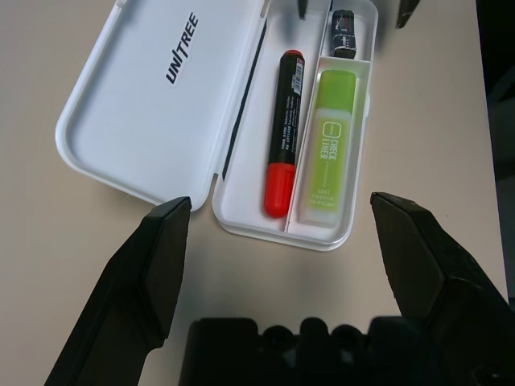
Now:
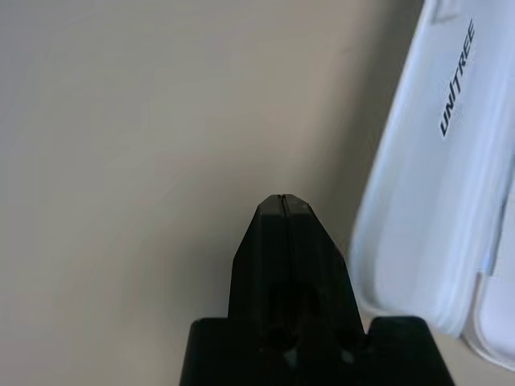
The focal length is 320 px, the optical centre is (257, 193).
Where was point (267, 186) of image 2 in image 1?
hidden
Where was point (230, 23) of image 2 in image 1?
[55, 28]
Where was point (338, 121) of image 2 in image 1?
hidden
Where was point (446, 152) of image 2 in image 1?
[171, 94]
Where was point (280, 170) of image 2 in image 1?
hidden
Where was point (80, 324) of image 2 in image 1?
out of view
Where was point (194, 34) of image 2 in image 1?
[24, 37]
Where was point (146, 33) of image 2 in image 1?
out of view
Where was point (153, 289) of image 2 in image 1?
out of view
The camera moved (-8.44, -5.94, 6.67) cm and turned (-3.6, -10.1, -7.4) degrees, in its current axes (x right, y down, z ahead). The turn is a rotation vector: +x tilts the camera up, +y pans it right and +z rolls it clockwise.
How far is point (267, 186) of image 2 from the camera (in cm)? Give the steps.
Match in image 1: hidden, so can't triangulate
Depth by eye ≈ 17.6 cm
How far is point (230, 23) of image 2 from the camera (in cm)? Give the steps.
Match in image 1: (55, 28)
Lens distortion: small
Without the rotation = (55, 28) rotated by (3.6, 10.1, 7.4) degrees = (143, -3)
Shift in x = 143 - 230 = -87 px
Pixels from centre = 143 - 257 = -114 px
Depth = (focal length × move right - pixels from centre × move ahead) / shift = (320 × (-8.44) - (-114) × 6.67) / (-87) = (-2700.8 - (-760.38)) / (-87) = -1940.42 / (-87) = 22.3 cm
